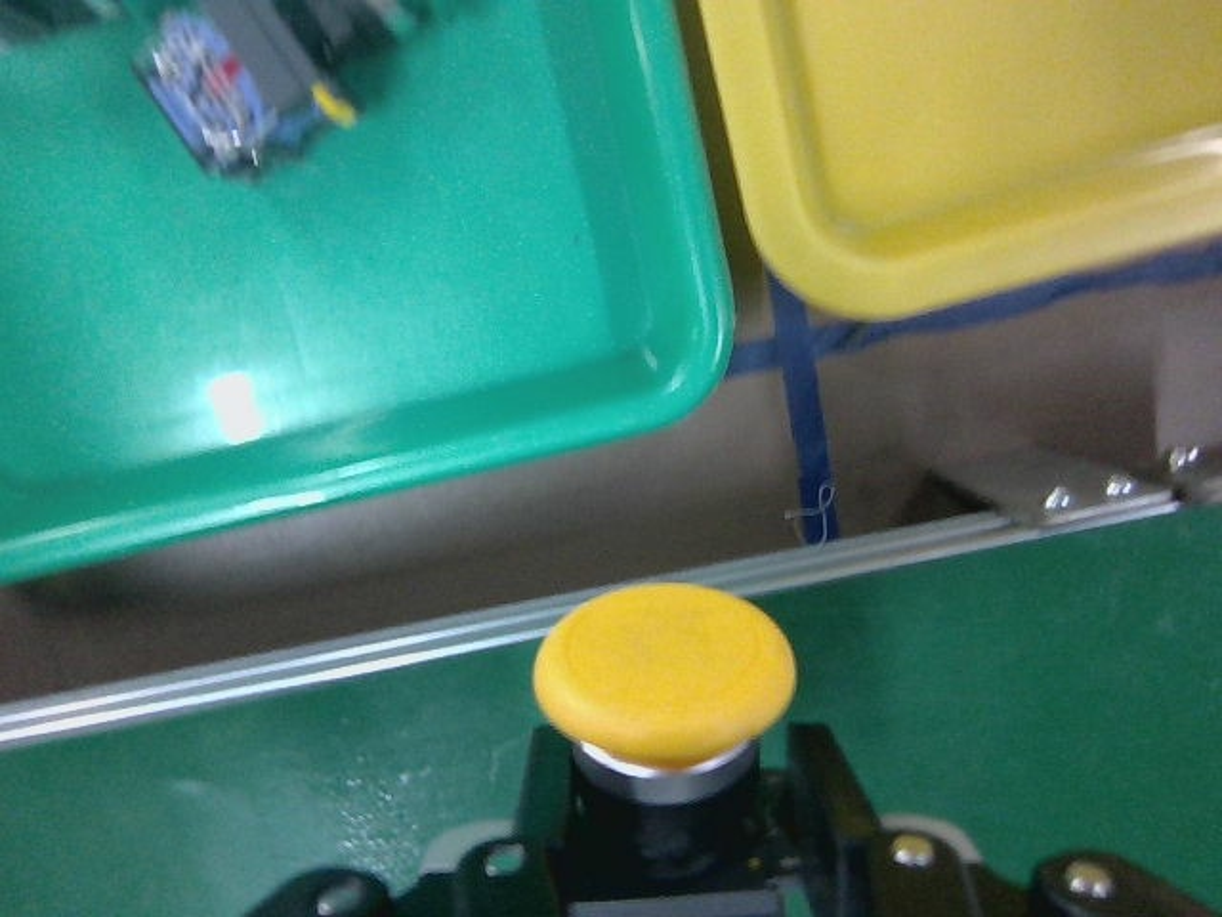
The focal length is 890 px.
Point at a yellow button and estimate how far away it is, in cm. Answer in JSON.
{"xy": [669, 673], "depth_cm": 14.3}
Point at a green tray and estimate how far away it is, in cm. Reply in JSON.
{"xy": [482, 281], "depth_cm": 26.1}
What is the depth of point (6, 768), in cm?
21.7
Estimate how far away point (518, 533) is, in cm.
27.7
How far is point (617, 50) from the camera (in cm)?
23.5
